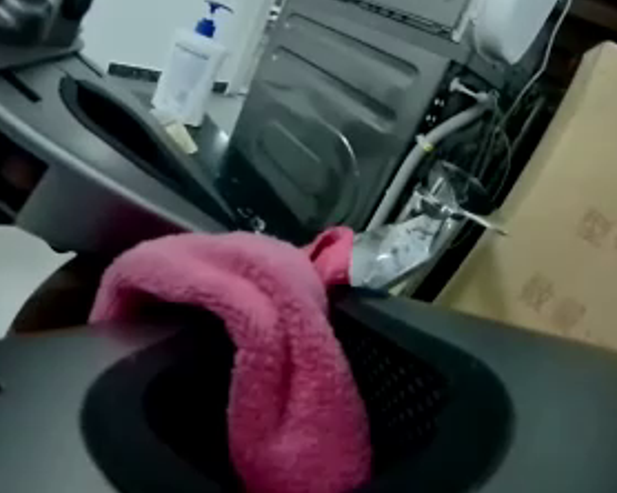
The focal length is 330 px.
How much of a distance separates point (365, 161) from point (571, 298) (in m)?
0.460

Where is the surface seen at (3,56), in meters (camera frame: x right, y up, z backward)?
(-0.091, 0.046, -0.066)

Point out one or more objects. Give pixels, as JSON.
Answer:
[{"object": "pink cloth", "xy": [280, 380]}]

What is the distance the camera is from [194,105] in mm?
473

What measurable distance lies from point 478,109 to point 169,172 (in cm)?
62.5

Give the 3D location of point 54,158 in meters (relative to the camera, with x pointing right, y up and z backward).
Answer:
(-0.068, 0.018, -0.075)

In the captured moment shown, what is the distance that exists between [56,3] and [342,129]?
624 millimetres

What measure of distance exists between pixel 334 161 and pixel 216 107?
1.907m

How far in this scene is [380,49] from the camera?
55.2cm

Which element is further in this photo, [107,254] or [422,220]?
[422,220]

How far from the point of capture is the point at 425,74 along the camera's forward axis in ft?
1.673

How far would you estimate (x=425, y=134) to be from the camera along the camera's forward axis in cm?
56.9

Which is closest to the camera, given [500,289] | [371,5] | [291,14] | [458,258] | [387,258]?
[387,258]

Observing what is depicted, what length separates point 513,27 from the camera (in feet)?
1.514

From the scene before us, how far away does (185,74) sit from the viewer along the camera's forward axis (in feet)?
1.434

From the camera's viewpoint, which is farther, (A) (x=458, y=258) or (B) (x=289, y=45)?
(A) (x=458, y=258)

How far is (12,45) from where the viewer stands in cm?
7.0

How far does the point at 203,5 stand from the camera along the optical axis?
1.725 meters
